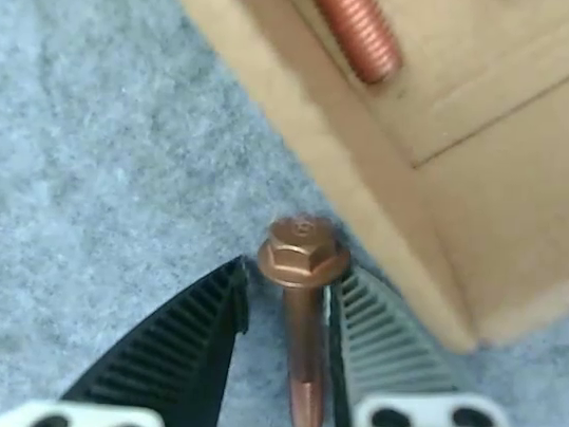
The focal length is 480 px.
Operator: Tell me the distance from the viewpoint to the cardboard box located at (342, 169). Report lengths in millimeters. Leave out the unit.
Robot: 53
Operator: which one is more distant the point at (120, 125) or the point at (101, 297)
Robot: point at (101, 297)
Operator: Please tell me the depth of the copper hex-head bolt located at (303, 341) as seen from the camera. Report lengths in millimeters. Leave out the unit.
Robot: 118
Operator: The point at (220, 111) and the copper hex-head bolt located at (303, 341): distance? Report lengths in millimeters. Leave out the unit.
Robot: 59
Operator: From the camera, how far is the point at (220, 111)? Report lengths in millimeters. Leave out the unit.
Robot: 104
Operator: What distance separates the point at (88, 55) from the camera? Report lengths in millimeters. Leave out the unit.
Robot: 99
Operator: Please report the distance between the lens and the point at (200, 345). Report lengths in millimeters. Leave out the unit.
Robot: 100
